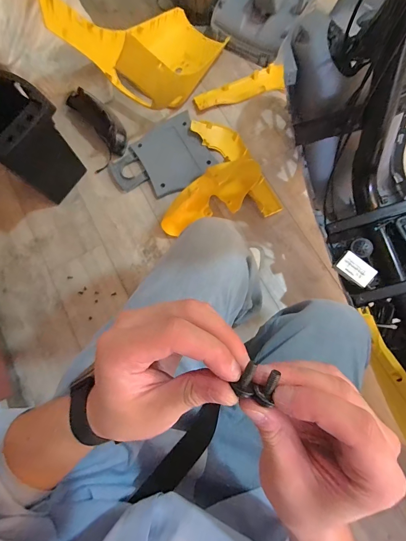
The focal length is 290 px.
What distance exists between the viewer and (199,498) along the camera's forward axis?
0.386 meters

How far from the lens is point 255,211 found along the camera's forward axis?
96.4 centimetres

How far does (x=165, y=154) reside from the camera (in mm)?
1012

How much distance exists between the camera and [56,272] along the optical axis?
95.7 cm

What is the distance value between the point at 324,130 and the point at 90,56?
2.637 feet

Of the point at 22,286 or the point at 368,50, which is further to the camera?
the point at 22,286

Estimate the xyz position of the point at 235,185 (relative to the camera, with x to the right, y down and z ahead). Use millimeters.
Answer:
(105, -276, 945)

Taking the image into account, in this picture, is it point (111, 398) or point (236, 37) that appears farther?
point (236, 37)

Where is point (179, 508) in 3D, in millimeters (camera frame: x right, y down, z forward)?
(-24, 245, 304)

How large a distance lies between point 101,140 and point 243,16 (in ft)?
2.240

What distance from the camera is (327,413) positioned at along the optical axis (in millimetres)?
145

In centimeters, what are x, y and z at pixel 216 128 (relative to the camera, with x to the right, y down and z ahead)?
(5.0, -50.5, 103.6)

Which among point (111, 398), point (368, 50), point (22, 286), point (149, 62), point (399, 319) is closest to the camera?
point (111, 398)

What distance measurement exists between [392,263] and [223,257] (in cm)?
52.6

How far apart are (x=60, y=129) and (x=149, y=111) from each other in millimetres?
339

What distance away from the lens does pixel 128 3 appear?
118.7 centimetres

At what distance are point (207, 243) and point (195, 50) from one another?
1124mm

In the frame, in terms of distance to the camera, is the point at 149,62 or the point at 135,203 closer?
the point at 149,62

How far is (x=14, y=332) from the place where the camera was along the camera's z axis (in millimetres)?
906

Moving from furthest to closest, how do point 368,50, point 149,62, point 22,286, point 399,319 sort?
point 22,286 > point 149,62 > point 399,319 > point 368,50

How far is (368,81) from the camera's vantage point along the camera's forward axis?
1.692 ft

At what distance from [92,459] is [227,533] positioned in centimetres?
17.9

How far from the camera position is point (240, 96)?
1074 mm
